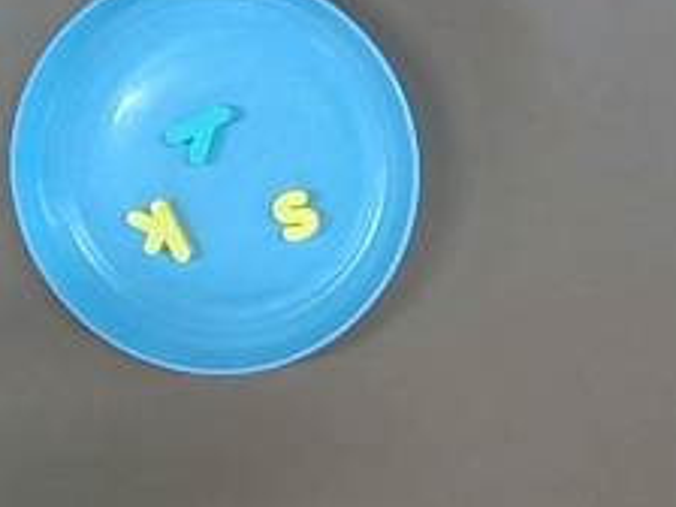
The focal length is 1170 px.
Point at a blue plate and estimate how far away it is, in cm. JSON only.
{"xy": [98, 128], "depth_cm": 57.8}
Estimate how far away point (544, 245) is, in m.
0.584
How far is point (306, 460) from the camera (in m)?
0.605
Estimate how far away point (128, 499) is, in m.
0.613
